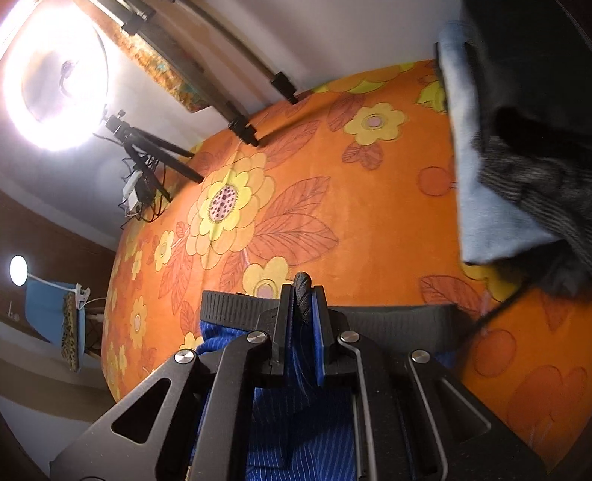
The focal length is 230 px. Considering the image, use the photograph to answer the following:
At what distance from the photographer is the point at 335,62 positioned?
244 mm

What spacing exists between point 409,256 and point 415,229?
2.2 cm

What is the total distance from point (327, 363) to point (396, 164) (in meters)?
0.172

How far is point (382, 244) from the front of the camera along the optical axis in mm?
166

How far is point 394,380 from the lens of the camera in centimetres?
6.6

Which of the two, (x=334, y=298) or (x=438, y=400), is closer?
(x=438, y=400)

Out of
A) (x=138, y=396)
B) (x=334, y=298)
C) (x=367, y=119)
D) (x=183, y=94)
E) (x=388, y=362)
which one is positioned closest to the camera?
(x=138, y=396)

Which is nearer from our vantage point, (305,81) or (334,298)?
(334,298)

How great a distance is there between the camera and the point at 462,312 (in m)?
0.118

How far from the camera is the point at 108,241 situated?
141.2 cm

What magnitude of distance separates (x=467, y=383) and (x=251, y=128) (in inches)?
13.80

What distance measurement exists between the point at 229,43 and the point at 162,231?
33.7 cm

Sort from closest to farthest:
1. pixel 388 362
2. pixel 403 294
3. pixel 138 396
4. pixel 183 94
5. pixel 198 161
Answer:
pixel 138 396
pixel 388 362
pixel 403 294
pixel 183 94
pixel 198 161

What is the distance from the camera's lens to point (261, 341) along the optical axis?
80 mm

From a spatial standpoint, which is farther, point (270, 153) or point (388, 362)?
point (270, 153)

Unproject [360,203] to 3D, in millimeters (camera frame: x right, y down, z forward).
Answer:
(54, -31, 188)

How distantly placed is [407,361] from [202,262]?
260mm

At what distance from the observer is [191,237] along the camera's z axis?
1.019 feet

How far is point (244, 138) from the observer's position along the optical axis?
0.286m

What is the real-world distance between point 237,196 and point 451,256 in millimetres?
245

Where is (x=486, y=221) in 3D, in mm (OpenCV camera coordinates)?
(107, -10, 97)

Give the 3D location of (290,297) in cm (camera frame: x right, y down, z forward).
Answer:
(-0.3, 2.7, 10.8)

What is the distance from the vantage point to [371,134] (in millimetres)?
207
